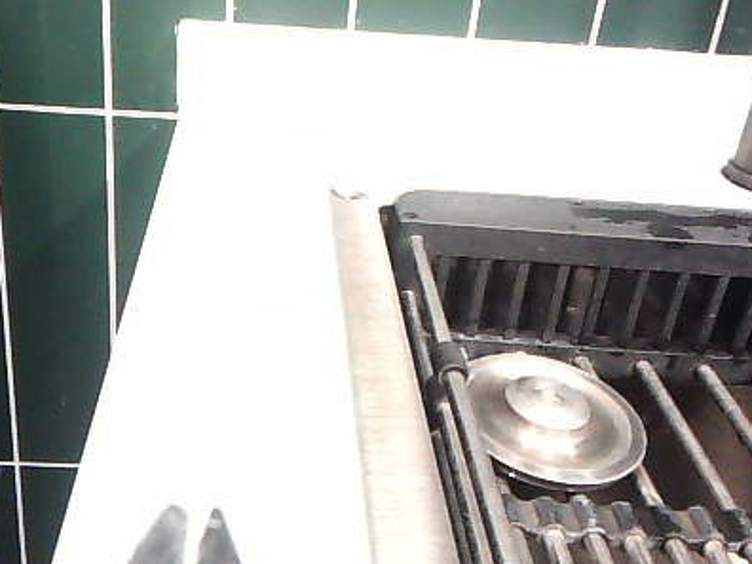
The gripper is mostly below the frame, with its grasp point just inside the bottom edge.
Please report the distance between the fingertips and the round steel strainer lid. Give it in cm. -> About 31.6 centimetres.
